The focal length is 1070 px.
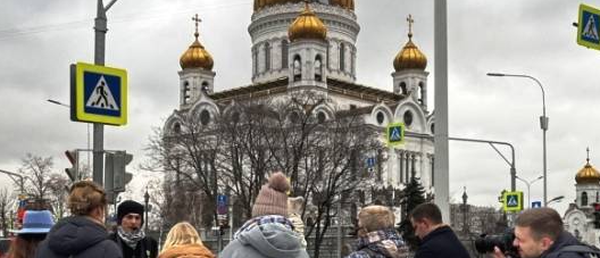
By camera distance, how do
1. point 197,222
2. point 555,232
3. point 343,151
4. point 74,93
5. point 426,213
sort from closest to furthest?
point 555,232
point 426,213
point 74,93
point 343,151
point 197,222

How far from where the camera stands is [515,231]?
5.94 m

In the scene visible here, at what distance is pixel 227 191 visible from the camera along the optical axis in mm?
57106

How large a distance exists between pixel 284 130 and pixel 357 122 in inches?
311

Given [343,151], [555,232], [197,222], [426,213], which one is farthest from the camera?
[197,222]

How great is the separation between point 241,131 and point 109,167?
142 feet

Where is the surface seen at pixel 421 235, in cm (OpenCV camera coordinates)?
(84, 74, 747)

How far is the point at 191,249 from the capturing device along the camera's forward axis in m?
7.13

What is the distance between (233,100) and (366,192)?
31.5ft

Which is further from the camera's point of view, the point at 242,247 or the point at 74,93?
the point at 74,93

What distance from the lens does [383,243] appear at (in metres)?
6.90

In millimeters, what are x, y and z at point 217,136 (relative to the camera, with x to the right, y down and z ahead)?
(-4532, 436, 59037)

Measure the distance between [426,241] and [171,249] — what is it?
1742 millimetres

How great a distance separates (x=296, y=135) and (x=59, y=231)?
4996 centimetres

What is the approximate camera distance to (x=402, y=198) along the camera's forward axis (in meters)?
68.1

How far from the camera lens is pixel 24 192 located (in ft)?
255

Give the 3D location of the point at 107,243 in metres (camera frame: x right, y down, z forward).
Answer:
(-1.18, 0.70, 6.59)

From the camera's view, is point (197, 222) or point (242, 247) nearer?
point (242, 247)

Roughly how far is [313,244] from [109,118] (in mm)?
61804

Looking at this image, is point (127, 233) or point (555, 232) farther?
point (127, 233)

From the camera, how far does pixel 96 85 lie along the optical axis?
1285 cm

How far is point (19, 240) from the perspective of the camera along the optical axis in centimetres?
752

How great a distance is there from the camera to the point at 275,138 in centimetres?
5615
